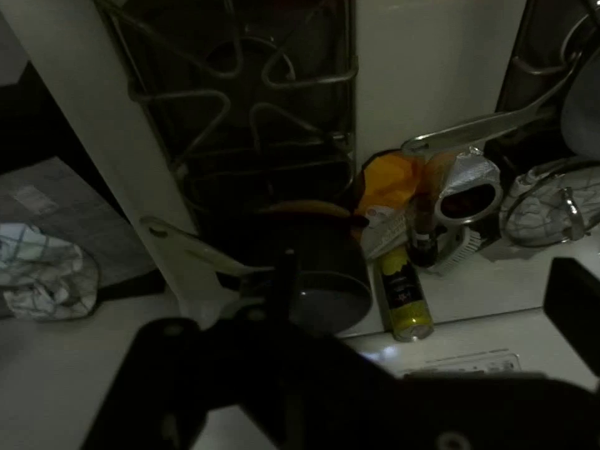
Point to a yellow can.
column 405, row 297
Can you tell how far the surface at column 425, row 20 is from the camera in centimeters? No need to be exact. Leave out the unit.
43
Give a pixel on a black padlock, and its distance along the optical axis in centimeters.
not in frame
